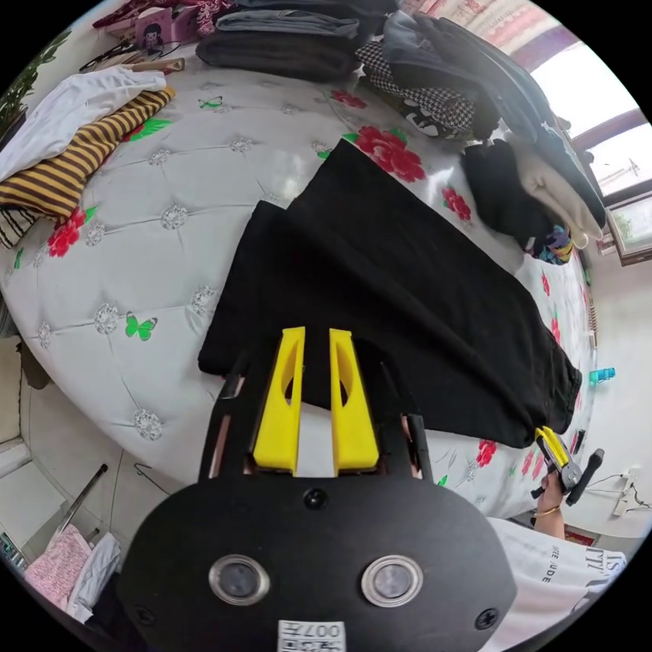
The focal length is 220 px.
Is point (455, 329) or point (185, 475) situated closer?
point (185, 475)

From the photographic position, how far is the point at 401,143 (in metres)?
0.320

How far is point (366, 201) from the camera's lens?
26.8cm

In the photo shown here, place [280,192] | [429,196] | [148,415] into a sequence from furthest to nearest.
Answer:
1. [429,196]
2. [280,192]
3. [148,415]

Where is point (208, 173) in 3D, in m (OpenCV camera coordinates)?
(-0.145, -0.191, 0.208)

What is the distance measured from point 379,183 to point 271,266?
0.698ft

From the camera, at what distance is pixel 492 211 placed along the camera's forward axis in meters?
0.345

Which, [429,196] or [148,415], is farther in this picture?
[429,196]

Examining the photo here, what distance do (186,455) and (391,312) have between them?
0.280 meters

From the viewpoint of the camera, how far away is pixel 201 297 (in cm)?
19.6

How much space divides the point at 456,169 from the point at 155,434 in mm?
699

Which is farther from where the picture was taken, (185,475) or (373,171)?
(373,171)

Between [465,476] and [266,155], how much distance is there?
587mm

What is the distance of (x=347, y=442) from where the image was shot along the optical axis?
0.065 meters

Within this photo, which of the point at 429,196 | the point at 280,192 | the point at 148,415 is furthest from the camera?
the point at 429,196

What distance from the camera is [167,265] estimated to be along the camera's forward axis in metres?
0.187

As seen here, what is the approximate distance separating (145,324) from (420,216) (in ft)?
1.278

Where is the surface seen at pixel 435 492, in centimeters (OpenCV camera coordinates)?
(3.1, 4.6, 4.5)

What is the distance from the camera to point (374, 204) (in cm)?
27.1

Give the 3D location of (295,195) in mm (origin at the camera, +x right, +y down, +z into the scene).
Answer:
(-37, -162, 239)

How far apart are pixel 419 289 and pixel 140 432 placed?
0.371m

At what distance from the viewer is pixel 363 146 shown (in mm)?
288

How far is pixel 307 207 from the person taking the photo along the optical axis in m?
0.237
